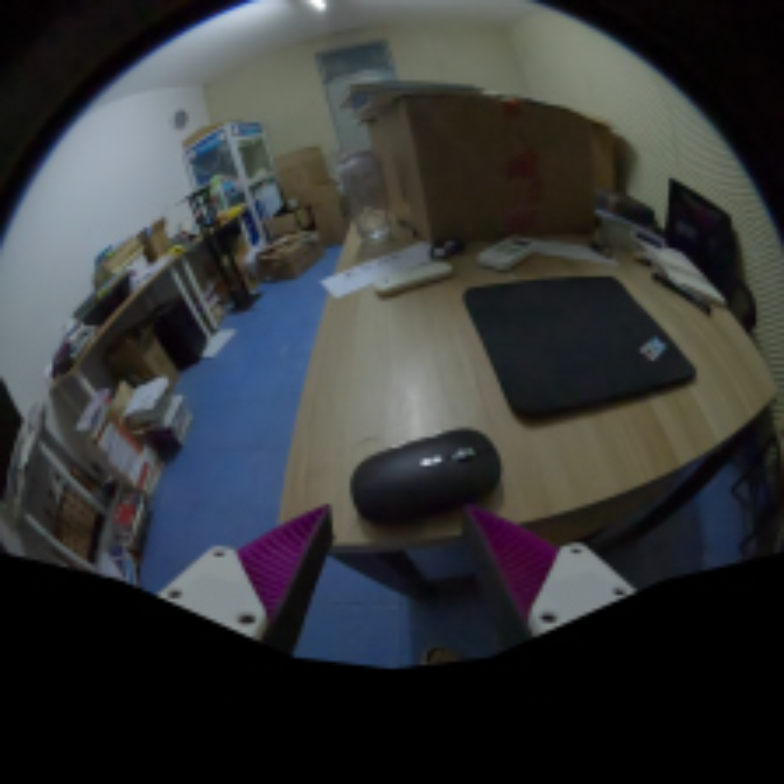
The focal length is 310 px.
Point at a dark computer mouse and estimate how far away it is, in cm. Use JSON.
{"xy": [442, 470], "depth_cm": 19.0}
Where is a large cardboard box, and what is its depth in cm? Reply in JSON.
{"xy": [463, 166], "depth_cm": 40.8}
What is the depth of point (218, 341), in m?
1.989
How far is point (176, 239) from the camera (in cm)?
165.5
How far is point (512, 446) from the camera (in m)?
0.222
